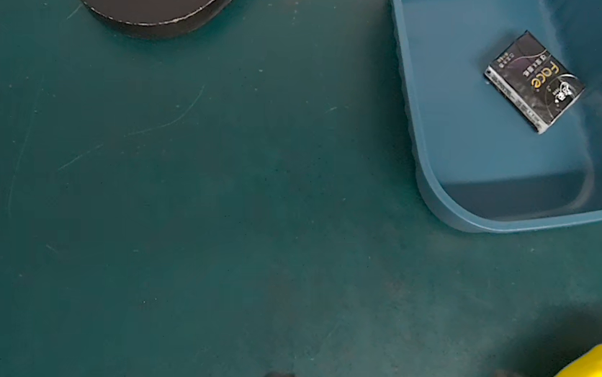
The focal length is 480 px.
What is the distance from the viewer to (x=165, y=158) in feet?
1.14

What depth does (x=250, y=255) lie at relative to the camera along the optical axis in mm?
330

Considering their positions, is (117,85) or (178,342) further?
(117,85)

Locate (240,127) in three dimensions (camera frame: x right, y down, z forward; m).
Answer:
(-0.039, -0.041, 0.352)

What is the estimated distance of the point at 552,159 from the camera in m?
0.33

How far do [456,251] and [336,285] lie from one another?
8.4 centimetres

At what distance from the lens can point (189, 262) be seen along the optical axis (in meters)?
0.33

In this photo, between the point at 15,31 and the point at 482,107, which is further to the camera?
the point at 15,31

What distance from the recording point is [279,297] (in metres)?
0.32

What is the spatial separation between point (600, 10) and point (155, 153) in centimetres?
32.9

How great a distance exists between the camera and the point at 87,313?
0.33 meters

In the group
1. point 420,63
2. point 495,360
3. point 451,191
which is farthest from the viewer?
point 420,63

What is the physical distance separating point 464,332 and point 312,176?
0.459ft

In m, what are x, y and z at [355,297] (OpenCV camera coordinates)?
(0.038, 0.064, 0.320)

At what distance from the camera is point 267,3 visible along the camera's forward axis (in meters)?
0.38

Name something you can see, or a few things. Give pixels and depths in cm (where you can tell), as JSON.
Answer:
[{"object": "storage box", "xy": [407, 48]}, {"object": "single black pack", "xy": [534, 80], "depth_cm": 33.2}]

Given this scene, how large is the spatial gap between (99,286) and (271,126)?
13.8 cm

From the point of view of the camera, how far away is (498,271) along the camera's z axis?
1.045 feet
